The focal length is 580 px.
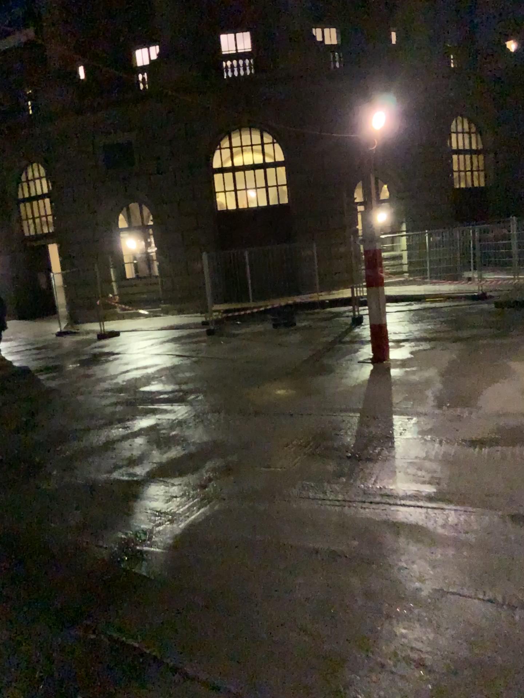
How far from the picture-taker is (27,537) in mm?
3131

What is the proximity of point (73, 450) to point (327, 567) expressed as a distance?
276cm

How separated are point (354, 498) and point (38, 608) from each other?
175 cm

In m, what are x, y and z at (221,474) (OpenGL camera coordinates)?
(-0.27, -0.91, -3.98)

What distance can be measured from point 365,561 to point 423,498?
782mm

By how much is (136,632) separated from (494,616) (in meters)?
1.36

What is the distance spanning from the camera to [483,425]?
14.5 feet

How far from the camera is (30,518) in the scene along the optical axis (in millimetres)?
3355

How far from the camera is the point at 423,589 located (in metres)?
2.39

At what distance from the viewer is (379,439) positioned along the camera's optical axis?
4.38 meters

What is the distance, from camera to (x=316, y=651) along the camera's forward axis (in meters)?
2.05

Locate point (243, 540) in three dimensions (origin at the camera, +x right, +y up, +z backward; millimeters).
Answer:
(-92, -1021, -2992)

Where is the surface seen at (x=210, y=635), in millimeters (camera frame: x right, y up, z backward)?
(-192, -1115, -2205)

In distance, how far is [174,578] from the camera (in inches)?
104

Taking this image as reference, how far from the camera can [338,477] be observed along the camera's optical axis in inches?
147

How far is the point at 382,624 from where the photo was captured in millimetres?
2178
